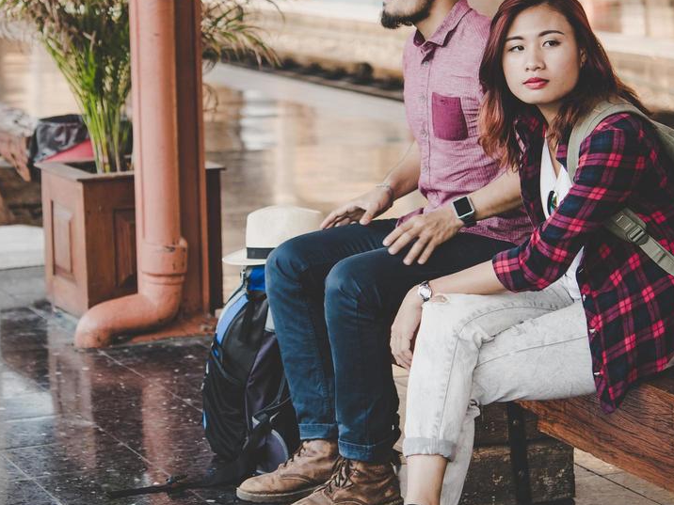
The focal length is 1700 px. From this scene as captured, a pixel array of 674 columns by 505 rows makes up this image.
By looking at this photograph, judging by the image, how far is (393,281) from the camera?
354 centimetres

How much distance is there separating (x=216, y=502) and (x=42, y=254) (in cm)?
285

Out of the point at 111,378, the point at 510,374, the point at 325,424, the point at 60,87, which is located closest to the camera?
the point at 510,374

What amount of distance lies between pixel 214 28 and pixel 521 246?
2775 mm

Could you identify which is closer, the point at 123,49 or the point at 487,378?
the point at 487,378

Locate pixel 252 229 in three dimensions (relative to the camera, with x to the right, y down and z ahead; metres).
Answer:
(-0.20, -0.05, 4.04)

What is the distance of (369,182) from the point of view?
8245mm

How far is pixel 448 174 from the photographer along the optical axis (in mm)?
3737

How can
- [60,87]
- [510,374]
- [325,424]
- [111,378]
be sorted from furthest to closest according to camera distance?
[60,87]
[111,378]
[325,424]
[510,374]

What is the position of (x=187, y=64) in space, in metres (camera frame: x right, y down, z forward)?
(-0.47, -0.60, 5.37)

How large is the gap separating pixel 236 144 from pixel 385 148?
2.92ft

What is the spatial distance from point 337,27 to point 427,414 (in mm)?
12058

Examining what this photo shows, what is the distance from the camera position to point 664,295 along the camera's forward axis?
3098 mm

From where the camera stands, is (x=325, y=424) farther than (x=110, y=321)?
No

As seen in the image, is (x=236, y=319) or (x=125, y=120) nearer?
(x=236, y=319)

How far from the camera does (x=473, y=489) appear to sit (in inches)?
149

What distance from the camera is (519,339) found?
3.24m

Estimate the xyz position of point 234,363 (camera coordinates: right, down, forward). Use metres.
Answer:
(-0.24, 0.26, 3.97)

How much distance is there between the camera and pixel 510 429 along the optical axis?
377 cm

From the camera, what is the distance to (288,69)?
50.6 feet

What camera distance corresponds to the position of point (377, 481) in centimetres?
367

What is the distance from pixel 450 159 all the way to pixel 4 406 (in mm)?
1659

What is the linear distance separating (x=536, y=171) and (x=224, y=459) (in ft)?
3.71
